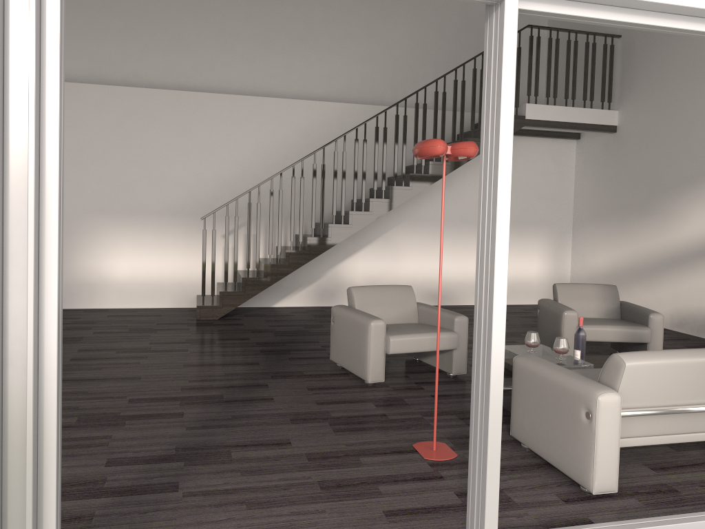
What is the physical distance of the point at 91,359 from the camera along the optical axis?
5488mm

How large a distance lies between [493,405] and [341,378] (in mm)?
2909

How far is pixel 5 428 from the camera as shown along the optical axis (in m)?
1.88

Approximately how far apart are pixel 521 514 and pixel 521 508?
0.06 metres

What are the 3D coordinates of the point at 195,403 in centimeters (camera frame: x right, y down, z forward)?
(-111, 115, 432)

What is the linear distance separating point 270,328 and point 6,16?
5.60 m

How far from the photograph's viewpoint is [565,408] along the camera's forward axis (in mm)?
3187

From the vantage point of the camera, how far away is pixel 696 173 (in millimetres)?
7520

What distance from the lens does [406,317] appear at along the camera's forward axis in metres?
5.63

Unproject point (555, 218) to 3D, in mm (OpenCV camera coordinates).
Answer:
(3292, -360, 9906)

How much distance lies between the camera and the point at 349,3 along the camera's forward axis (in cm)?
992

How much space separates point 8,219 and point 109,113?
689cm

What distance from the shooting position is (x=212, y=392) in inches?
181

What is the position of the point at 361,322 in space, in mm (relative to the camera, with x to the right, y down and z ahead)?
(70, 660, 4968)

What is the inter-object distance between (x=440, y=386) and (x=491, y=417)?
271cm

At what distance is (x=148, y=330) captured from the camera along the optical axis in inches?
269

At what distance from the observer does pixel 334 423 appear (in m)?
3.98

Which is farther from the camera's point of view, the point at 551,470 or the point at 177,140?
the point at 177,140

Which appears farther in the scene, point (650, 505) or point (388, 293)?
point (388, 293)

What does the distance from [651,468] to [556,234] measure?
686cm

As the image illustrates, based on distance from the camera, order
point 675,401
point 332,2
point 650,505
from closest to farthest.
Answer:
point 650,505 → point 675,401 → point 332,2

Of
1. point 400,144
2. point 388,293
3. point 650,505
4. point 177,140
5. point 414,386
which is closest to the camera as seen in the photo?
point 650,505
